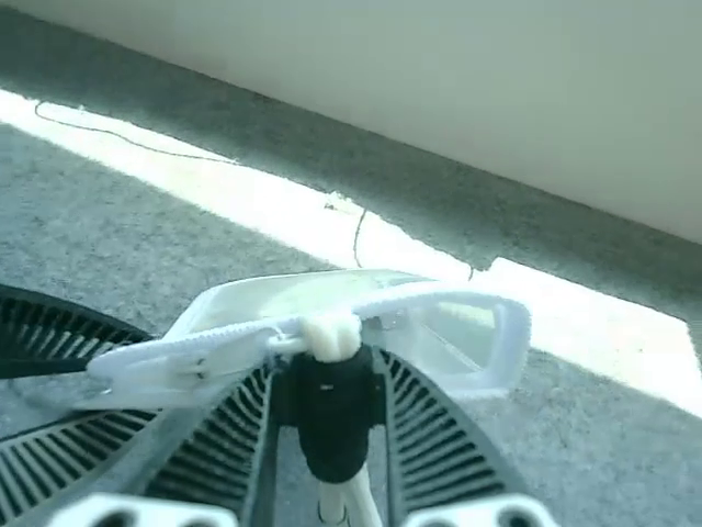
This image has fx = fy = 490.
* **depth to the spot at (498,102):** 44.9 cm
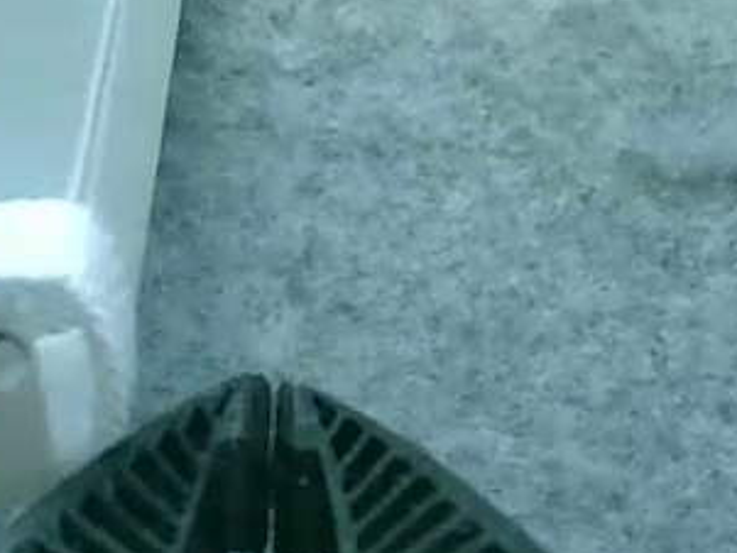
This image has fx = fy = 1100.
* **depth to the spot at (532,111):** 24.4 cm
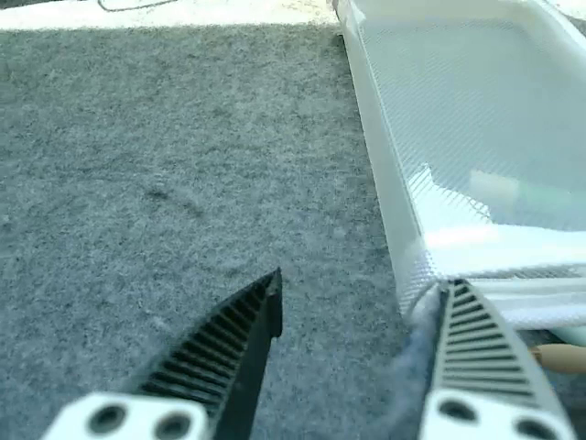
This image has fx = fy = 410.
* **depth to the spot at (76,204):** 23.5 cm
